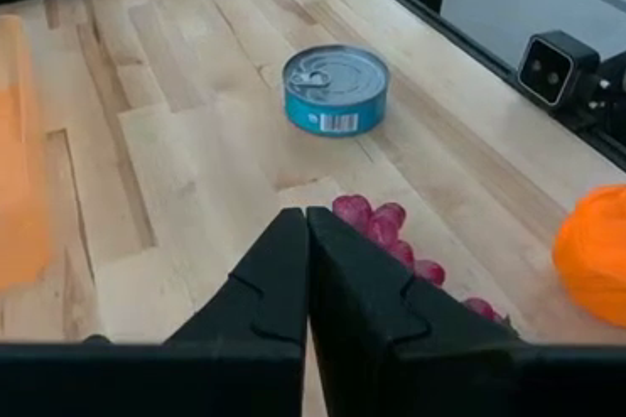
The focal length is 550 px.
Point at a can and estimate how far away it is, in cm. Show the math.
Location: (336, 76)
Endpoints: (286, 91), (387, 91)
Apparent size = 387 − 286 = 101 px
Real size ≈ 7.8 cm
Depth = focal length × real size / apparent size = 550 × 7.8 / 101 = 42.5 cm
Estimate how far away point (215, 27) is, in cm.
57.8
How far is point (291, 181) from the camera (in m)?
0.395
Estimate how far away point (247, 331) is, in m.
0.060
